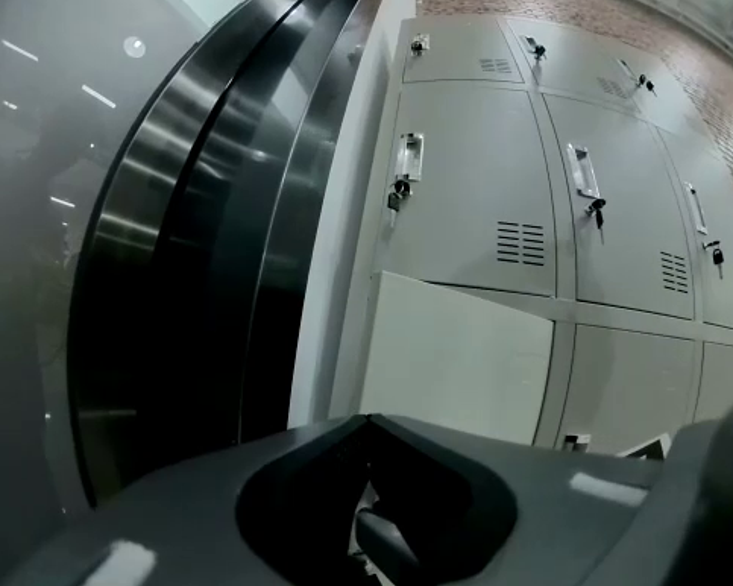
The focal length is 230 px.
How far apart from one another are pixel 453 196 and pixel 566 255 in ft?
0.602

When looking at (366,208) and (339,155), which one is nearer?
(339,155)

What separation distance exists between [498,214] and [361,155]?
0.804ft

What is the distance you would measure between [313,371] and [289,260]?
16.2 centimetres

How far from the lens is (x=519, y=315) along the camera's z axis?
0.845 feet

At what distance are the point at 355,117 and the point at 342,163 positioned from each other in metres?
0.104

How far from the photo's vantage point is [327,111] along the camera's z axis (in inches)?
9.67

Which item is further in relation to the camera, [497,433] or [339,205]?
[339,205]

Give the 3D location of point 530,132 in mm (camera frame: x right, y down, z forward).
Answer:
(279, -279, 303)

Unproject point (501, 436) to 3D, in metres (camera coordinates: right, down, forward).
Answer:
(0.168, 0.174, 0.227)

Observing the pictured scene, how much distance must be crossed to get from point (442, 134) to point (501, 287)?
0.282 m

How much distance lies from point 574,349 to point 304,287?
346 millimetres

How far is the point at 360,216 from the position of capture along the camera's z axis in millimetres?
365

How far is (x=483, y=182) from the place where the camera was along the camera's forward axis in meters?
0.313

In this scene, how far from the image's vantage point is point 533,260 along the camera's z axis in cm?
27.2

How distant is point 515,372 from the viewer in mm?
242

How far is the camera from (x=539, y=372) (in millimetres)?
241

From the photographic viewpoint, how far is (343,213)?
345 millimetres

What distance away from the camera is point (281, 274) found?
0.211m

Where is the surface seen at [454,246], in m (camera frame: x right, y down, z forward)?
(0.123, -0.066, 0.308)

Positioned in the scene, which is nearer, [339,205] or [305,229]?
[305,229]
